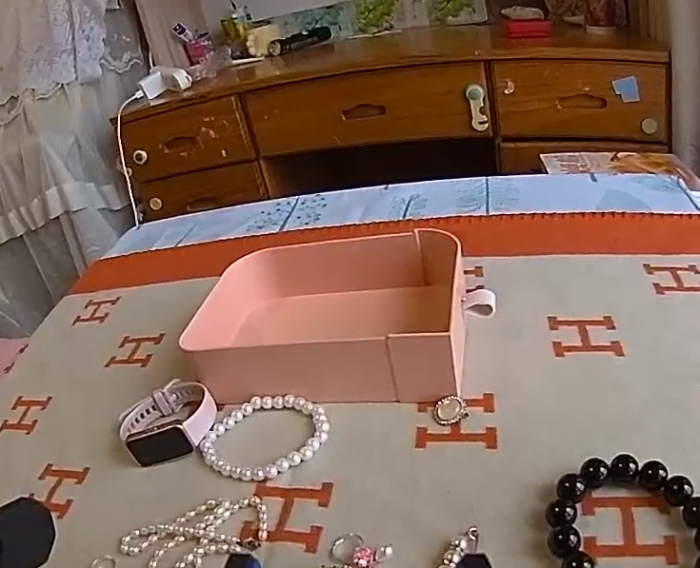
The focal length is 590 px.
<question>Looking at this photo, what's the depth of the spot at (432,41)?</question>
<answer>121.8 cm</answer>
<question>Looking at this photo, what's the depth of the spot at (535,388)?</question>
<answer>33.1 cm</answer>
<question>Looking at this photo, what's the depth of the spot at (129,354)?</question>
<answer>46.6 cm</answer>
